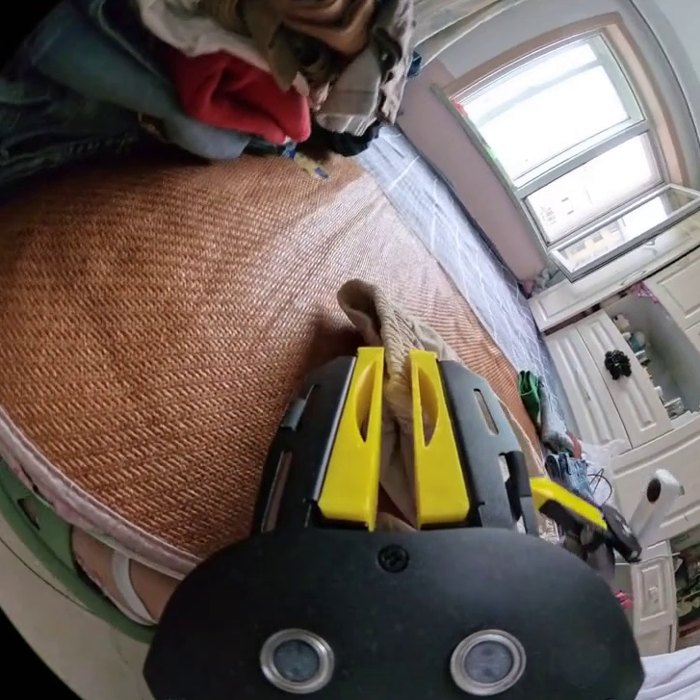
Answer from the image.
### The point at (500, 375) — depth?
Depth: 1.29 m.

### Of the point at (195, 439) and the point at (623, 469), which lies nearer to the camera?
Looks like the point at (195, 439).

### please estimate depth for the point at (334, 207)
Roughly 0.70 m.

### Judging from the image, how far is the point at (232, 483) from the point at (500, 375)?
It's about 1.38 m.

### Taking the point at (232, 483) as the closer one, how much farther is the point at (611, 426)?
I'd say 1.57 m.

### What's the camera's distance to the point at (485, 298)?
Its depth is about 1.91 m.

